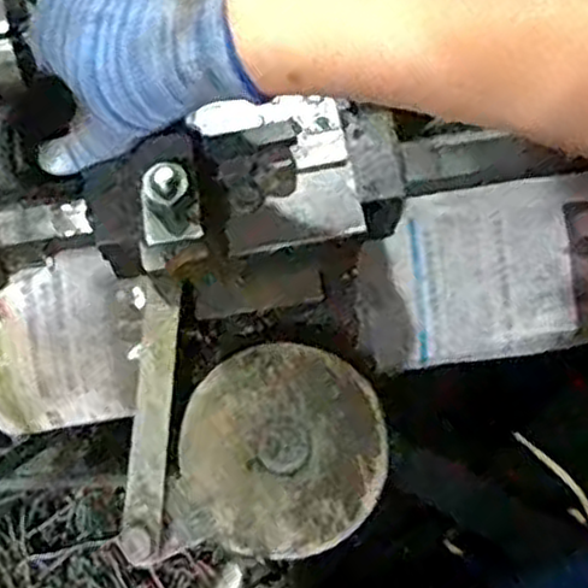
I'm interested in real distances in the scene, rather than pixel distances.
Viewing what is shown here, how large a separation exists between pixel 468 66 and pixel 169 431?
0.736ft

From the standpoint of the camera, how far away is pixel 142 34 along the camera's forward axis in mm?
354

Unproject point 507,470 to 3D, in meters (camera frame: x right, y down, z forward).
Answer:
(0.139, 0.114, 0.594)

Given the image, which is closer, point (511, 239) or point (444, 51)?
point (444, 51)

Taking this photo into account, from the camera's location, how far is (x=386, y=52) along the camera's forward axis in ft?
1.06

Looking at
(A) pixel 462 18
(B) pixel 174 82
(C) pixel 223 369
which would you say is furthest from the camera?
(C) pixel 223 369

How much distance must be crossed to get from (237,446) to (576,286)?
0.30 meters

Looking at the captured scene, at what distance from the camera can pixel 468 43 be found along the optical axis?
12.21 inches

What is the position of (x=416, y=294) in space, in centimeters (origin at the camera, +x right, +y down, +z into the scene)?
(8.3, -0.1, 61.2)

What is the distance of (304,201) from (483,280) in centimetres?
21.8

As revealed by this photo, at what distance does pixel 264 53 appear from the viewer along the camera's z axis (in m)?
0.34

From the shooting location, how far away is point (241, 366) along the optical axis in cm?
43.9

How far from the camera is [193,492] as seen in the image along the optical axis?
0.42m

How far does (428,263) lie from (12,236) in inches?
10.92

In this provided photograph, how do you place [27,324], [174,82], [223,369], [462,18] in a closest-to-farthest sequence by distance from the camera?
[462,18] < [174,82] < [223,369] < [27,324]

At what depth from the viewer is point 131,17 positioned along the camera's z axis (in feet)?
1.17

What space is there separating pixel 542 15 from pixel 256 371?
0.722 ft

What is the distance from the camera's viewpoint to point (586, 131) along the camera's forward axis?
1.029 ft

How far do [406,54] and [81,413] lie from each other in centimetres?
41.0

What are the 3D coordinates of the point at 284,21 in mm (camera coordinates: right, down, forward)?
(-4, -109, 341)

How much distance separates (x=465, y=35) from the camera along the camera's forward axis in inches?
12.19

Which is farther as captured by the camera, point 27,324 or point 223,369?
point 27,324
